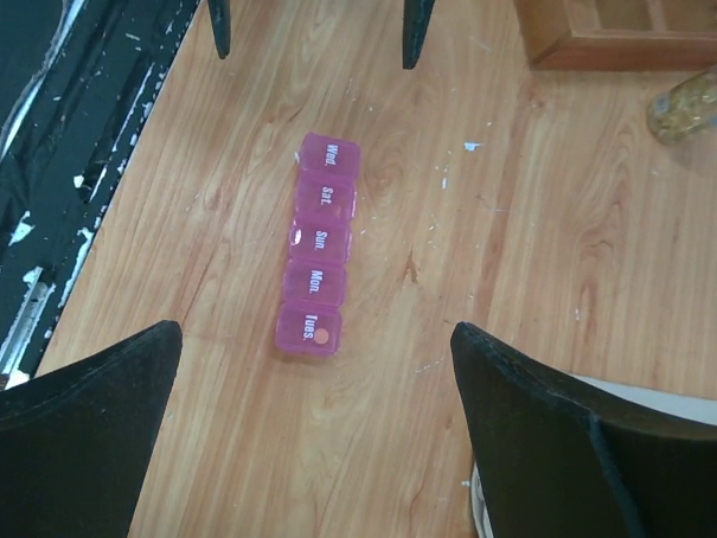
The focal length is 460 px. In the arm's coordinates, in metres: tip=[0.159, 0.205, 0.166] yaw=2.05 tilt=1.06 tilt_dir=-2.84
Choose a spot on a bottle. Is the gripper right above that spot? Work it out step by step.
Bottle: pixel (682, 111)
Where the gripper would land: (250, 341)
Offset right in the image ~ 0.360 m
Offset up in the image ~ 0.199 m
Image right, in the arm's axes = (cos(yaw), sin(yaw)) = (cos(2.05), sin(2.05)) = (-0.461, 0.887)
Image up, in the arm's axes = (-sin(yaw), cos(yaw)) = (-0.887, -0.461)
Move = offset right * image right + offset up * image up = 0.360 * (-0.461, 0.887) + 0.199 * (-0.887, -0.461) = (-0.342, 0.228) m
Target = tip + move = (0.159, 0.205) + (-0.342, 0.228) = (-0.183, 0.433) m
Distance to move = sqrt((-0.342)**2 + 0.228**2) = 0.411 m
Lined up (within 0.02 m)? 0.411 >= 0.02, so no
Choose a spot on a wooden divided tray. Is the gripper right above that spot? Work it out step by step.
Wooden divided tray: pixel (573, 31)
Where the gripper would land: (250, 341)
Offset right in the image ~ 0.231 m
Offset up in the image ~ 0.237 m
Image right, in the arm's axes = (cos(yaw), sin(yaw)) = (cos(2.05), sin(2.05)) = (-0.461, 0.887)
Image up, in the arm's axes = (-sin(yaw), cos(yaw)) = (-0.887, -0.461)
Move = offset right * image right + offset up * image up = 0.231 * (-0.461, 0.887) + 0.237 * (-0.887, -0.461) = (-0.317, 0.096) m
Target = tip + move = (0.159, 0.205) + (-0.317, 0.096) = (-0.158, 0.301) m
Distance to move = sqrt((-0.317)**2 + 0.096**2) = 0.331 m
Lined up (within 0.02 m)? 0.331 >= 0.02, so no
